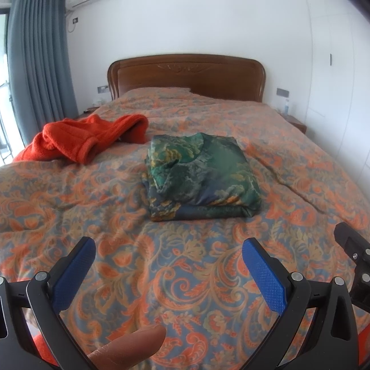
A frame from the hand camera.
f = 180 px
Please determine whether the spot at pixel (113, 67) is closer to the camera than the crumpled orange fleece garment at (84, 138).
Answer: no
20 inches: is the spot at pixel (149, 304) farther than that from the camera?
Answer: no
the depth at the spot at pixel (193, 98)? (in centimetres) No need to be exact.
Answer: 148 centimetres
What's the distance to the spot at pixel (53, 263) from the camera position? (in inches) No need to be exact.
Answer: 9 inches
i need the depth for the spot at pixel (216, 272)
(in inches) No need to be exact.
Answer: 11 inches
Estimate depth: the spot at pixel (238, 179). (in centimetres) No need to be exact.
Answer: 38 centimetres
